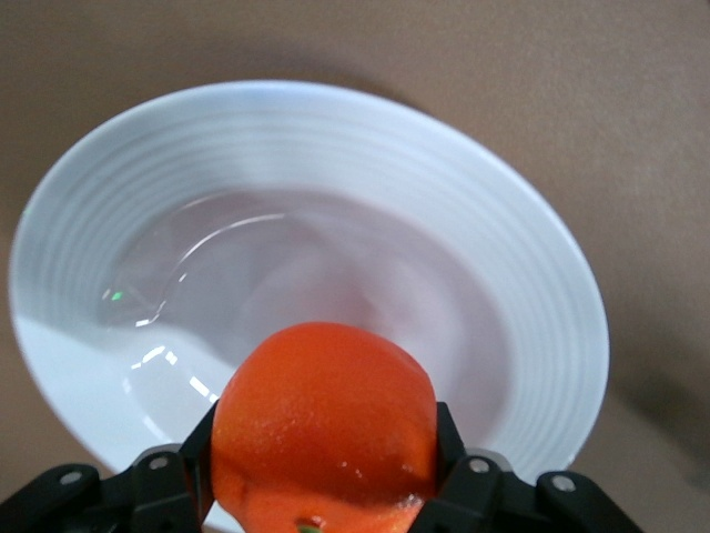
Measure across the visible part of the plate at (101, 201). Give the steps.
Real span ≈ 19.9 cm
Edges: (10, 271), (597, 286)
Apparent span = √((597 - 10)² + (286 - 271)²) = 587 px
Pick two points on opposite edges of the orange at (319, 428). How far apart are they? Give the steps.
Real span ≈ 6.5 cm
Edges: (212, 428), (436, 428)
Apparent span = 436 - 212 = 224 px
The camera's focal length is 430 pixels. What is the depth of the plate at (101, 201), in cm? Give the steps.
Depth = focal length × real span / apparent span = 430 × 19.9 / 587 = 14.6 cm
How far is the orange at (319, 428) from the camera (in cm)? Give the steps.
Depth = focal length × real span / apparent span = 430 × 6.5 / 224 = 12.5 cm
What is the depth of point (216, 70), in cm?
13.9
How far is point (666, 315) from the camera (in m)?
0.165
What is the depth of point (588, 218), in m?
0.149
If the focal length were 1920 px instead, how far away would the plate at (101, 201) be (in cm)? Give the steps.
Depth = focal length × real span / apparent span = 1920 × 19.9 / 587 = 65.1 cm
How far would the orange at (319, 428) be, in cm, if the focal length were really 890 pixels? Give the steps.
Depth = focal length × real span / apparent span = 890 × 6.5 / 224 = 25.8 cm
